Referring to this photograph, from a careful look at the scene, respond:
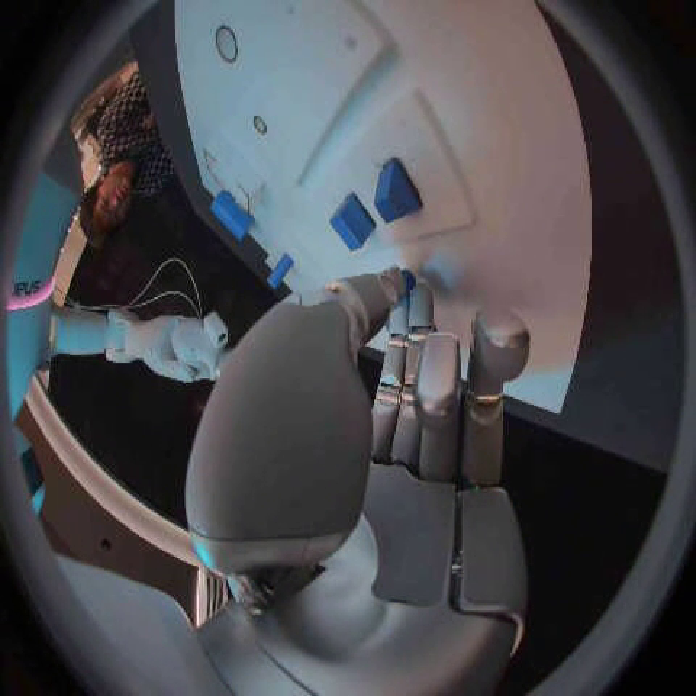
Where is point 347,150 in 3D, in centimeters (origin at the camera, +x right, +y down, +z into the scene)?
(-0.2, -8.4, 8.5)

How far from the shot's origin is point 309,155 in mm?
96

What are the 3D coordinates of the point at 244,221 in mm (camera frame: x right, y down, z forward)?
(-144, -139, 226)

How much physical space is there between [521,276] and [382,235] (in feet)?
0.275

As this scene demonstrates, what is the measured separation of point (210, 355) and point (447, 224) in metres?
0.424

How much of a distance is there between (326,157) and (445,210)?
7.3 cm

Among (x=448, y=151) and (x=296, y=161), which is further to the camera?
(x=296, y=161)

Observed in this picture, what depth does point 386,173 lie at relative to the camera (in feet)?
0.245

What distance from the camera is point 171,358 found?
0.298 metres

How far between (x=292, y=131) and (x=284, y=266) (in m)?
0.150

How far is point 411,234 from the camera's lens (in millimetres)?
102

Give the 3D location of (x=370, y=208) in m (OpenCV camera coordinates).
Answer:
(0.012, -0.066, 0.105)

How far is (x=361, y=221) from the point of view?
10.7cm

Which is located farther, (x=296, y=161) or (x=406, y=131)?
(x=296, y=161)

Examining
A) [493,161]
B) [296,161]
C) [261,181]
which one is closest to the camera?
[493,161]

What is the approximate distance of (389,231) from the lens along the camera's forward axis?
110 mm

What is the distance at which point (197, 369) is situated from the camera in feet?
1.123

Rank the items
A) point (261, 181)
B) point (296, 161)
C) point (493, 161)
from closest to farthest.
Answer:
1. point (493, 161)
2. point (296, 161)
3. point (261, 181)

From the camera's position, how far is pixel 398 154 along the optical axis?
0.070 meters

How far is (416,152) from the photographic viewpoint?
0.213 ft

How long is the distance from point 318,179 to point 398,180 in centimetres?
6.7

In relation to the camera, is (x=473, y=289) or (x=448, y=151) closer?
(x=448, y=151)

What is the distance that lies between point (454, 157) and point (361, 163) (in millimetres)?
47
